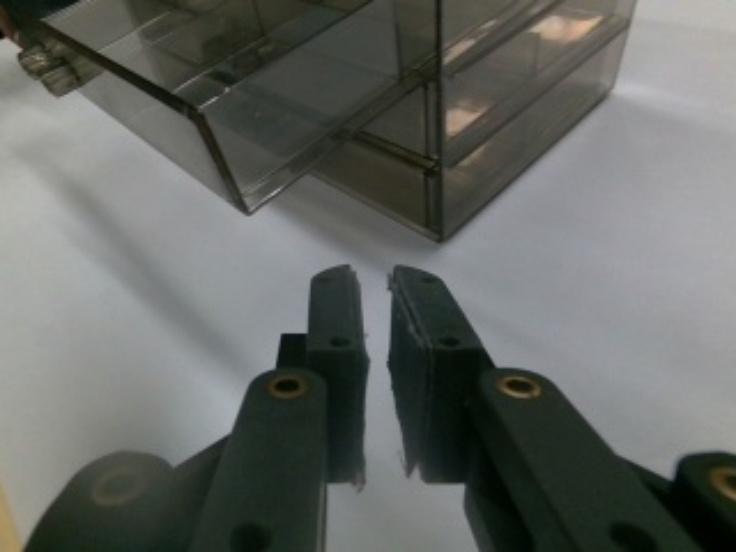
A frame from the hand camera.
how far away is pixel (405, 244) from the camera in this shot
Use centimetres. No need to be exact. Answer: 21 cm
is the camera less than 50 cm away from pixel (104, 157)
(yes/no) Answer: yes
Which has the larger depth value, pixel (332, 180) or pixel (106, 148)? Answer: pixel (106, 148)
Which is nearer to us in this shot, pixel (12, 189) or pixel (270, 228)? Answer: pixel (270, 228)
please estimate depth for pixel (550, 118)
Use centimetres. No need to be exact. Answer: 22 cm
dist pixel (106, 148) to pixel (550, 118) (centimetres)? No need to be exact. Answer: 25 cm
